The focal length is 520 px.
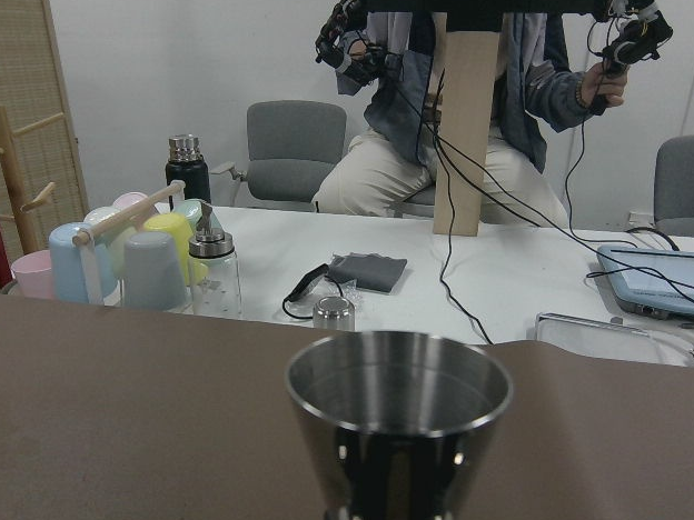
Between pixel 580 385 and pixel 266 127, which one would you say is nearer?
pixel 580 385

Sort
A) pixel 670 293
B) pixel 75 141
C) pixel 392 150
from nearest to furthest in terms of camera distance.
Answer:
pixel 670 293, pixel 392 150, pixel 75 141

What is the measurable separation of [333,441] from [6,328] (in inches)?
19.03

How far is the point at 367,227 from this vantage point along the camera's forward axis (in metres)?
1.140

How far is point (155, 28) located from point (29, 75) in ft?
2.834

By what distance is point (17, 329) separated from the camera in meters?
0.528

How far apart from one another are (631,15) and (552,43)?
0.500 m

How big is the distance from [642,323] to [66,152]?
1.723 meters

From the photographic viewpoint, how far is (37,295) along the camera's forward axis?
67.3 cm

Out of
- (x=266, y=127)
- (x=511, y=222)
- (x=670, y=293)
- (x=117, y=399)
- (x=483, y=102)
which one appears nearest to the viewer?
(x=117, y=399)

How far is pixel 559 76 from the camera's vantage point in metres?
1.324

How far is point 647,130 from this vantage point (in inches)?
85.77

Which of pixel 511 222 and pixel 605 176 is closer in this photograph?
pixel 511 222

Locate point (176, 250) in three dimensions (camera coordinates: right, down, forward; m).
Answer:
(-0.205, -0.011, 0.622)

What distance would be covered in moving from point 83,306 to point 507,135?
1.202 meters

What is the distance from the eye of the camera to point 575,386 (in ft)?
1.473

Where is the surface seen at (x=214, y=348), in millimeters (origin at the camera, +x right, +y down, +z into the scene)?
(-129, 86, 502)

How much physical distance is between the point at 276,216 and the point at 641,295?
0.754 metres

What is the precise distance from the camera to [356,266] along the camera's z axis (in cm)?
89.5

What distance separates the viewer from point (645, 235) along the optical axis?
1.087 m

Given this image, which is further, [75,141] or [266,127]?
[266,127]

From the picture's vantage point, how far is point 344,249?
1015mm

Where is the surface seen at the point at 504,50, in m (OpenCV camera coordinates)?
(0.412, -0.550, 1.358)
